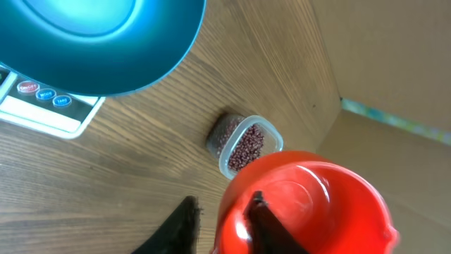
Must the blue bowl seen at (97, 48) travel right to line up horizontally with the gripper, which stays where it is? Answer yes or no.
Yes

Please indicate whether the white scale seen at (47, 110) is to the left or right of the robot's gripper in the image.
Left

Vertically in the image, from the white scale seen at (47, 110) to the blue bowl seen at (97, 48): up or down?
Up

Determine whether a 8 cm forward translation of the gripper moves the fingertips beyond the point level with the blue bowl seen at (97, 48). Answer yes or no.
No

